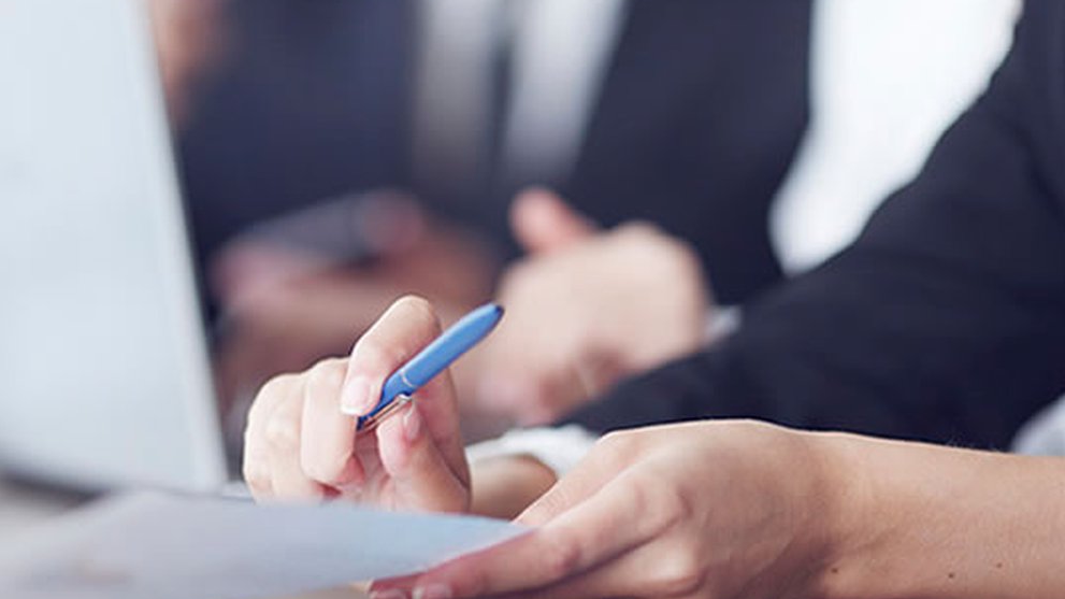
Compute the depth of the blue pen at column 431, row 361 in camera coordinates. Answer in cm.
90.7
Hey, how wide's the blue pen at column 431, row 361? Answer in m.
0.010
